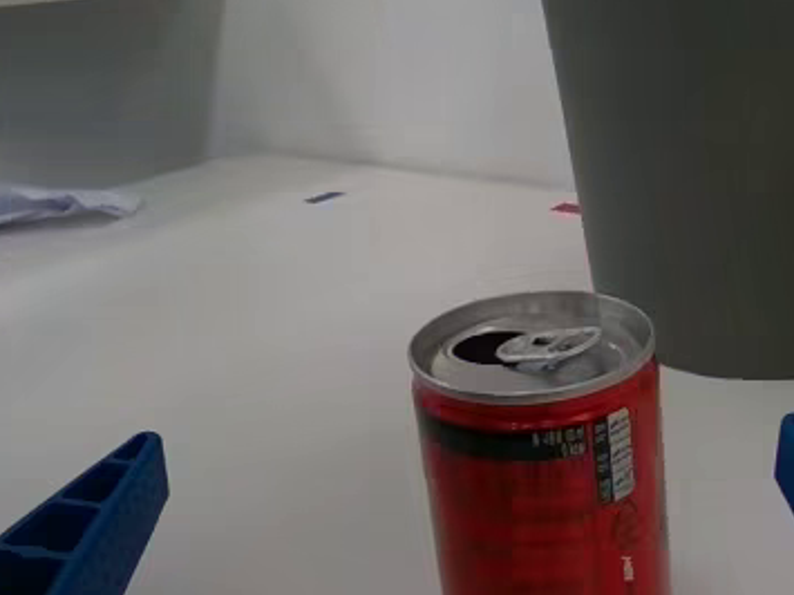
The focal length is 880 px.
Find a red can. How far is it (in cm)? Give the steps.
Pixel: (549, 553)
Edges: (438, 561), (668, 543)
Span in the image = sqrt((668 - 438)**2 + (561 - 543)**2) = 231 px
Actual span ~ 4.8 cm
Distance from the camera = focal length * actual span / span in the image = 880 * 4.8 / 231 = 18.3 cm
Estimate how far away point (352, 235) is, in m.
0.646
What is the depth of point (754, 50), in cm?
32.2
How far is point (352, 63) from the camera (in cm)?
86.7
